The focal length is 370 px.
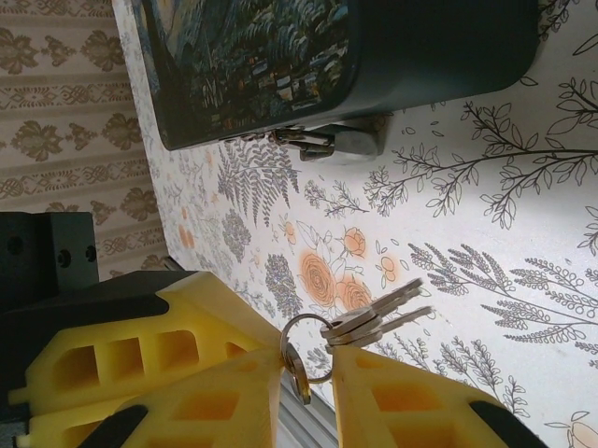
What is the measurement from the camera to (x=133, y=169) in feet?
2.31

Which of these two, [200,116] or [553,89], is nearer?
[553,89]

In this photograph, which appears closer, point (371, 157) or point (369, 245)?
point (371, 157)

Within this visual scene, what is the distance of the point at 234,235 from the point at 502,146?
0.932 ft

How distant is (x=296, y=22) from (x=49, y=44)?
71.5 centimetres

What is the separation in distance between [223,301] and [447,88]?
9.0 centimetres

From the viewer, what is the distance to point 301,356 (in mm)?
310

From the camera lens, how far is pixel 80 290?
10.4cm

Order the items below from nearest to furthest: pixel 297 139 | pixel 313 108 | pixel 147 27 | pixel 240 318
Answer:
pixel 313 108 → pixel 240 318 → pixel 297 139 → pixel 147 27

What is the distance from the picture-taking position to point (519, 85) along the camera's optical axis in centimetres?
11.8

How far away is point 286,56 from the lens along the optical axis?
8.9 cm

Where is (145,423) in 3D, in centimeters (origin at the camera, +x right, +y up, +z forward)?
(-2.5, -3.2, 5.8)

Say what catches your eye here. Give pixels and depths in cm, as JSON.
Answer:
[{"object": "dark tin box", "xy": [281, 65], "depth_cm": 9.1}, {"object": "padlock", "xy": [350, 142], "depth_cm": 16.5}]

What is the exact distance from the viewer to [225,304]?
0.11 metres

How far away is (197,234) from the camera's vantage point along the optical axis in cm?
49.1

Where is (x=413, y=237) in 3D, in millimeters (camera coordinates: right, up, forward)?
(53, -7, 172)

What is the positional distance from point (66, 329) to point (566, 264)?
14.9 cm

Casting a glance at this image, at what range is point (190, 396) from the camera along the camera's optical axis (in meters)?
0.07
